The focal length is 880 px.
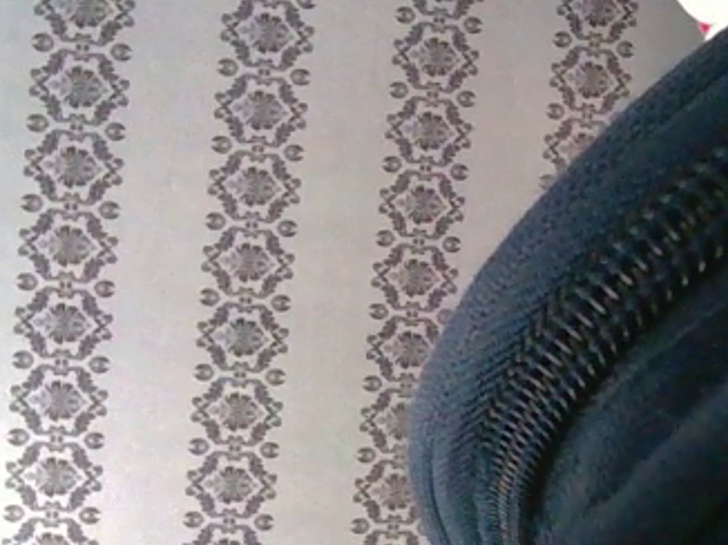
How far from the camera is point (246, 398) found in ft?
2.340

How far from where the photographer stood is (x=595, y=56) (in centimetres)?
73.9

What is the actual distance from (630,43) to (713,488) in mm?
741

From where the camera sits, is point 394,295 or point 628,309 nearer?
point 628,309

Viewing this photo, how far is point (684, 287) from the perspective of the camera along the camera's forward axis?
76 millimetres

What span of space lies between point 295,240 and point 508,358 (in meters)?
0.636

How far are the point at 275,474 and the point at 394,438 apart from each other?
0.329 ft

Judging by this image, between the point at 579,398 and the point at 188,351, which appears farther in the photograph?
the point at 188,351

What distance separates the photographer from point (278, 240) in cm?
71.6

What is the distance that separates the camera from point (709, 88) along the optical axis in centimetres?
8.0

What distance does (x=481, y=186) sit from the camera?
28.75 inches

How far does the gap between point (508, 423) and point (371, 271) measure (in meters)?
0.636

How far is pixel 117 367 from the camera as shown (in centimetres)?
70.4

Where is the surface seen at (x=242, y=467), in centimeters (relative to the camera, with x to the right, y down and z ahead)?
(-9.7, 15.8, 71.3)

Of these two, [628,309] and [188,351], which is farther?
[188,351]

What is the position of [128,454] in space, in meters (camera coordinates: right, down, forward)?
(-0.184, 0.144, 0.705)

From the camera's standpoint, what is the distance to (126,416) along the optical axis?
2.312 ft

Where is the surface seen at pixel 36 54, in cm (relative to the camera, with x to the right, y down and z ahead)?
(-24.2, -16.1, 69.8)

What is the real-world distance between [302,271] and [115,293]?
0.145 meters

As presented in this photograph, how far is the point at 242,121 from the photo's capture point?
2.338 ft
